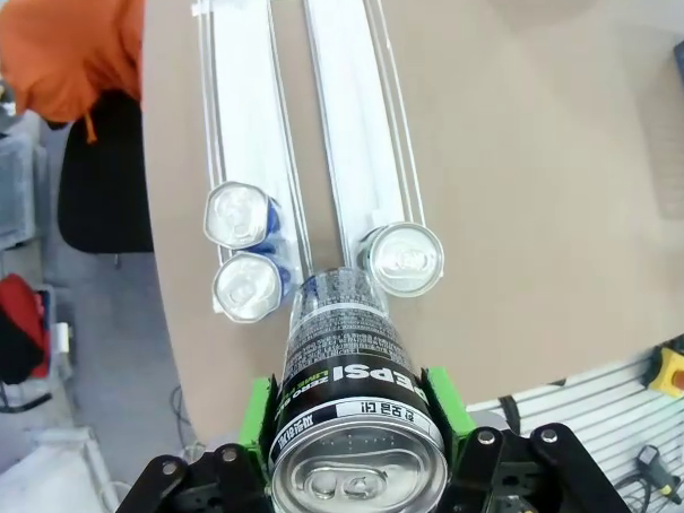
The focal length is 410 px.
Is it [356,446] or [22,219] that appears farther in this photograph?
[22,219]

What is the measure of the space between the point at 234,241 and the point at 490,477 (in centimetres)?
24.4

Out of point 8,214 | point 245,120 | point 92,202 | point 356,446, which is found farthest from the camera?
point 8,214

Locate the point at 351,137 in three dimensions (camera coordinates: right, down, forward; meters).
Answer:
(0.010, -0.130, 0.431)

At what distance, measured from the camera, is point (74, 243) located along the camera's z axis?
2.944 feet

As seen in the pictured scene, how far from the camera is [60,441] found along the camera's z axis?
1.27 meters

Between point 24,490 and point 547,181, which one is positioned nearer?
point 547,181

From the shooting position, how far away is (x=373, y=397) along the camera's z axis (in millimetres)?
107

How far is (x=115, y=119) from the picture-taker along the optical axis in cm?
90.1

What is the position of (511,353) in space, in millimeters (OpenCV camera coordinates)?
(200, 112, 443)

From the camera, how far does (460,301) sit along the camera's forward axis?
44.0 cm

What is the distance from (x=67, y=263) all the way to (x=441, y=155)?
1.46 metres

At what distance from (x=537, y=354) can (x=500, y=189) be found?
7.96 inches

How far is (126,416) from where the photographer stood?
4.285 ft

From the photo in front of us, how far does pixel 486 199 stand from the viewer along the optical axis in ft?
1.45

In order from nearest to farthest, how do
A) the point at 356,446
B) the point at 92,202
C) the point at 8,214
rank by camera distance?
the point at 356,446
the point at 92,202
the point at 8,214

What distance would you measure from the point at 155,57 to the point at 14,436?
6.010 feet

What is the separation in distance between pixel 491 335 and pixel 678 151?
1.403 feet

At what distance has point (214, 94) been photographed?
427 mm

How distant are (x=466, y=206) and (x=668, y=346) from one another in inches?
20.93

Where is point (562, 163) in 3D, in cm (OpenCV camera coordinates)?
(27.2, -11.8, 44.8)

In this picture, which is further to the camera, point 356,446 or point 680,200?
point 680,200

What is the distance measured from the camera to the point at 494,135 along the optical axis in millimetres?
444
